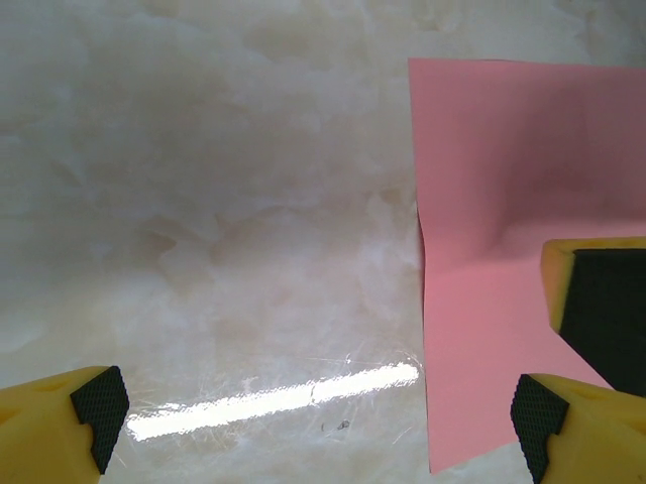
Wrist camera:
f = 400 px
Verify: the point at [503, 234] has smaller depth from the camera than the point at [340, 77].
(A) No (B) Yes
(A)
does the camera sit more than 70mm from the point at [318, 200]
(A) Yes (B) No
(A)
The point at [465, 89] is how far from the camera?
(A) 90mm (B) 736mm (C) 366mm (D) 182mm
(D)
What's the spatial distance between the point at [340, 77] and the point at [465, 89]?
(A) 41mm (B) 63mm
(B)
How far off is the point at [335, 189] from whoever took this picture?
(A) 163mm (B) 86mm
(A)
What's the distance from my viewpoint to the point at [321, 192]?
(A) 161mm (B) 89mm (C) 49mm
(A)
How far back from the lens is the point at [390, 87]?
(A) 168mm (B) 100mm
(A)
